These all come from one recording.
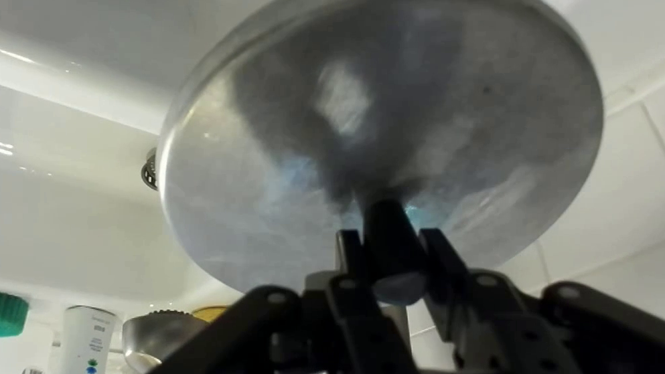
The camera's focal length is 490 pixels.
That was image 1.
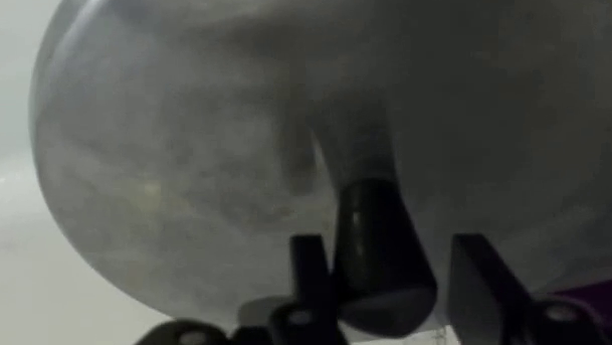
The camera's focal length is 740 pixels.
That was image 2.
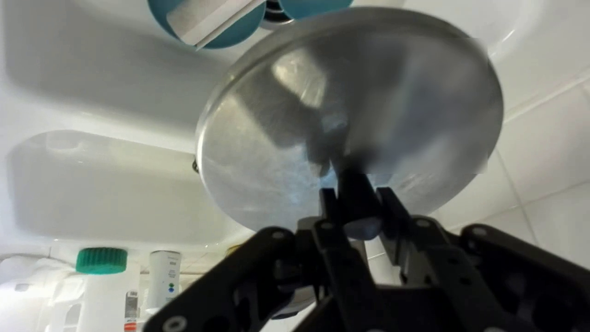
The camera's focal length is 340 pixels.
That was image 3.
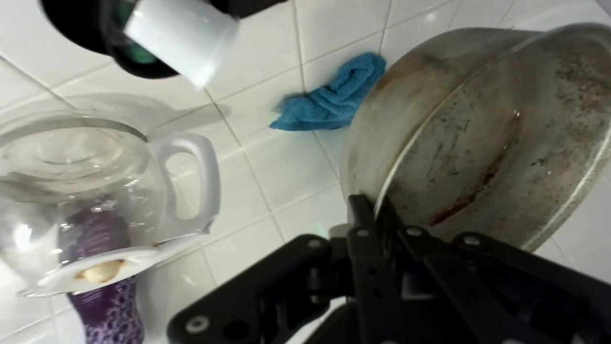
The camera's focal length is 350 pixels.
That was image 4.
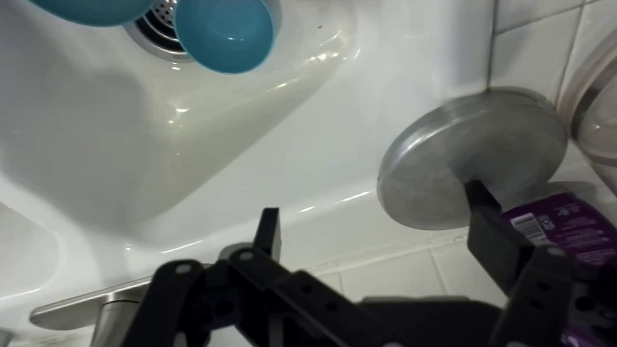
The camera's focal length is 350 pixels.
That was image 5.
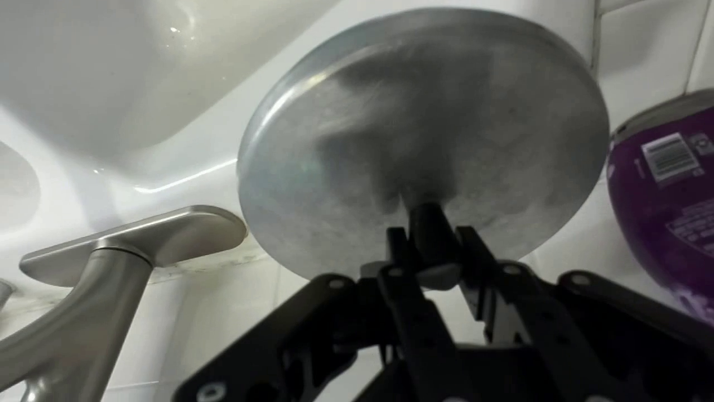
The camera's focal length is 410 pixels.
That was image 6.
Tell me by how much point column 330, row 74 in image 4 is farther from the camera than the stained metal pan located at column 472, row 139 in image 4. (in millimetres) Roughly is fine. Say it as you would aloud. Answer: two hundred forty millimetres
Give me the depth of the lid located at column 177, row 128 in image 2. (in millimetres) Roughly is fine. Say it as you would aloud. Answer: one hundred fifty-seven millimetres
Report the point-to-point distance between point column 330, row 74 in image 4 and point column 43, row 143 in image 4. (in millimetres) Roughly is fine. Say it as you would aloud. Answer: three hundred twenty-three millimetres
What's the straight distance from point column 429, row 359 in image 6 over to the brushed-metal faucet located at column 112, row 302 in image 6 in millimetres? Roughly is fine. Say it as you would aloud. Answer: three hundred forty millimetres
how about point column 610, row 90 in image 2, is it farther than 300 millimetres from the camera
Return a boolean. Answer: false
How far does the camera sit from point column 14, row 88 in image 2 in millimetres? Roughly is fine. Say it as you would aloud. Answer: one hundred eighty-two millimetres
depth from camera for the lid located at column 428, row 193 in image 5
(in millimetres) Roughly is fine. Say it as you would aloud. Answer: three hundred one millimetres
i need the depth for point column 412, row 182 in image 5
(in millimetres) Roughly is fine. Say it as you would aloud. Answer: two hundred eighty-eight millimetres
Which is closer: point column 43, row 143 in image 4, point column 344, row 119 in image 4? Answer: point column 43, row 143 in image 4
